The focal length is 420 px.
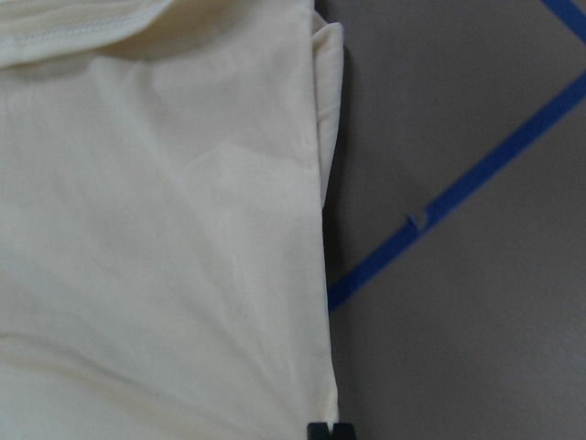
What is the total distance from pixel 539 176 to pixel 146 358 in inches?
9.17

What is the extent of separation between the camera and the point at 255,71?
233mm

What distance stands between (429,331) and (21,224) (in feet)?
0.807

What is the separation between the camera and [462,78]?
216 mm

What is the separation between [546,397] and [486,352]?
36mm

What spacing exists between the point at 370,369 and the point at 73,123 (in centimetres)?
22.3

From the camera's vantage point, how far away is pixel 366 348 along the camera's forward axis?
230 millimetres

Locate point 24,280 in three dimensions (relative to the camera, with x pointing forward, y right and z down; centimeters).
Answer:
(25.5, -16.3, 3.8)

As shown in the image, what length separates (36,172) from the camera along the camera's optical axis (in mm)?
257

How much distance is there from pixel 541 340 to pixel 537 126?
0.108m

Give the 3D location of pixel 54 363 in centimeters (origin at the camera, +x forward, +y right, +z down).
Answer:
(25.5, -14.5, 8.7)

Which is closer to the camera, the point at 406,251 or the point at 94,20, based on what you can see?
the point at 406,251

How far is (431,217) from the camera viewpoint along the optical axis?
0.724 ft

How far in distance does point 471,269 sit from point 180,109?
0.591ft

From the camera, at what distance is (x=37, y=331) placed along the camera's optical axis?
0.842 ft

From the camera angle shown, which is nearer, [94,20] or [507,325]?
[507,325]

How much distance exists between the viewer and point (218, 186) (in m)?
0.235

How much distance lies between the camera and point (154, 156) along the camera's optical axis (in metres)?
0.242

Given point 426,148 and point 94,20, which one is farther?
point 94,20

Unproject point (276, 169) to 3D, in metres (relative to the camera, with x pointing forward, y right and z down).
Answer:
(0.230, -0.009, -0.027)

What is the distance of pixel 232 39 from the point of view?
0.236m
